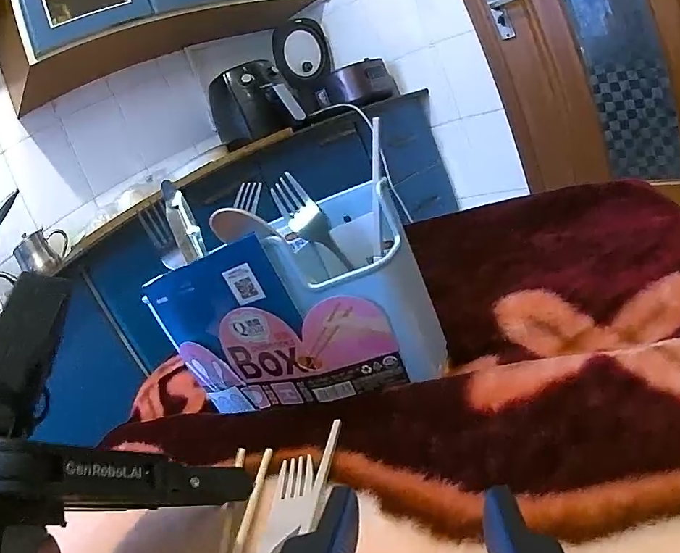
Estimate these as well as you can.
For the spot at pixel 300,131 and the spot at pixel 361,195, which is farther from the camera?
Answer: the spot at pixel 300,131
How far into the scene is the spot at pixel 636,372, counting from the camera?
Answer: roughly 17.4 centimetres
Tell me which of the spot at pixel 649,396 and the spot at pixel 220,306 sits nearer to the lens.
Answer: the spot at pixel 649,396
